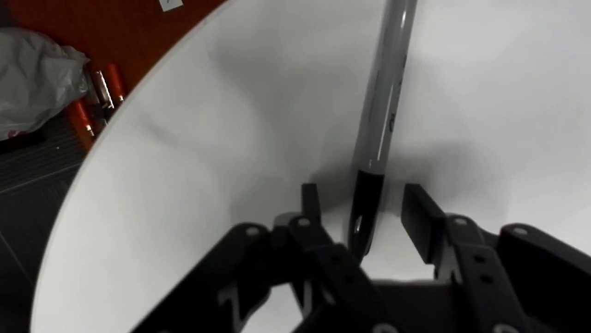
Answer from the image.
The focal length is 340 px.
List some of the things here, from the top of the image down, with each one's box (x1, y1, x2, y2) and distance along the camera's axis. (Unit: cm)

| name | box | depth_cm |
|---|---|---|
| gray marker pen | [347, 0, 417, 262] | 15.4 |
| gray plastic bag | [0, 28, 88, 140] | 72.2 |
| red handled tool | [107, 63, 126, 105] | 81.9 |
| red handled tool | [72, 99, 95, 140] | 83.8 |

